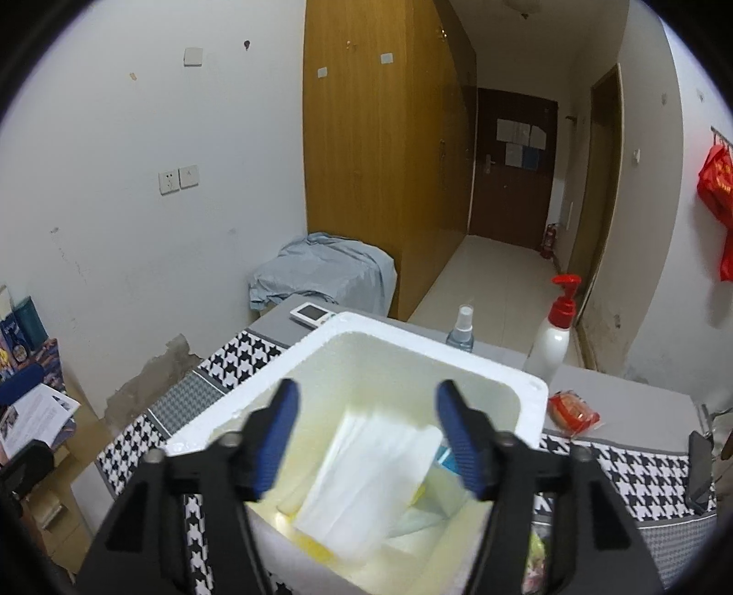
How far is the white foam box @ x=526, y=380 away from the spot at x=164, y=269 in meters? 1.14m
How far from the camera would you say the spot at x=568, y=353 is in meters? 1.50m
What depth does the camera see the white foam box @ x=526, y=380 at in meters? 0.16m
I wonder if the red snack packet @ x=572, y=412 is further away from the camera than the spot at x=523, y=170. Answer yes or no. no
